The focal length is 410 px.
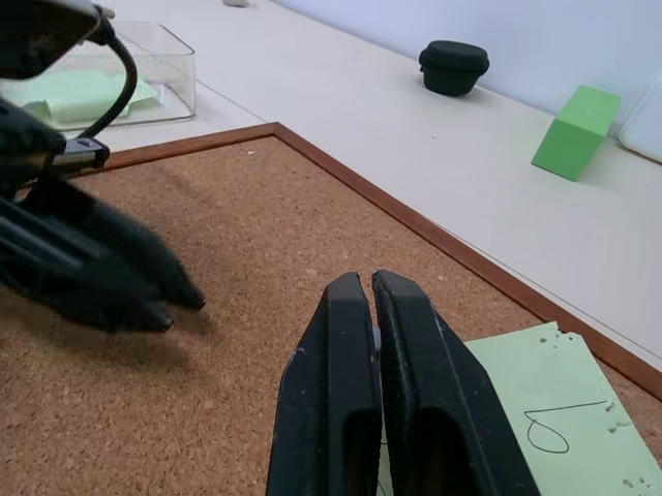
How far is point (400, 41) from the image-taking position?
60.9cm

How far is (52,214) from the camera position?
0.146 metres

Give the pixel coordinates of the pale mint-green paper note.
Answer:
(537, 407)

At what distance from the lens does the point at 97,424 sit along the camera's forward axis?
0.449 ft

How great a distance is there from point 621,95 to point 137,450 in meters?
0.559

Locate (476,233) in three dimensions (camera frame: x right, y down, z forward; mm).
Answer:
(106, -11, 287)

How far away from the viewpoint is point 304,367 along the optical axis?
66 millimetres

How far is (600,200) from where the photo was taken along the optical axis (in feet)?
1.200

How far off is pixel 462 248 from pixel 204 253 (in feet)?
0.501

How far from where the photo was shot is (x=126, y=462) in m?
0.129

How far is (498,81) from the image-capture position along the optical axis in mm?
524

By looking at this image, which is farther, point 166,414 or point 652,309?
point 652,309

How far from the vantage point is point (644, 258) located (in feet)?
0.991

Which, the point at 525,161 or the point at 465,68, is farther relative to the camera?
the point at 465,68

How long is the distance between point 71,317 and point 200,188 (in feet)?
0.372

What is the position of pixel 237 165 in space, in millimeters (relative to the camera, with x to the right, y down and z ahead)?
(-61, -58, 284)

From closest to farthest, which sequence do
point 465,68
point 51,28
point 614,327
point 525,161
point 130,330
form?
point 51,28
point 130,330
point 614,327
point 525,161
point 465,68
